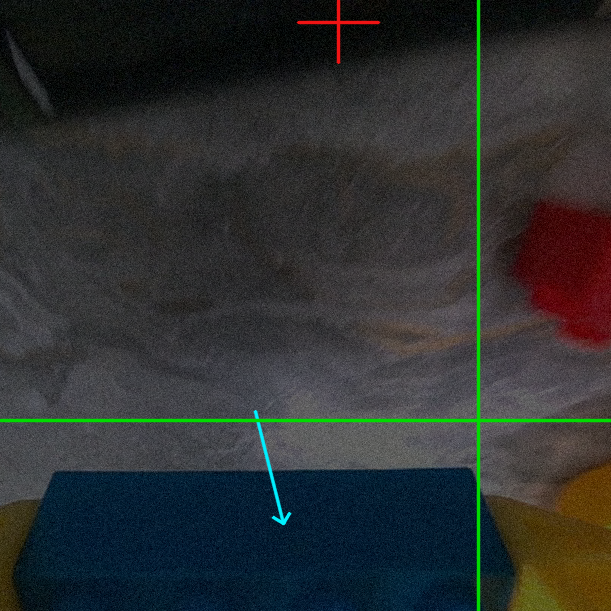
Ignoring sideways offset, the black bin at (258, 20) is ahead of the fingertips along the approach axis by 2.9 cm.
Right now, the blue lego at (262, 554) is 1.9 cm from the gripper tips.
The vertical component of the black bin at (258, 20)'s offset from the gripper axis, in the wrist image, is 7.3 cm up.
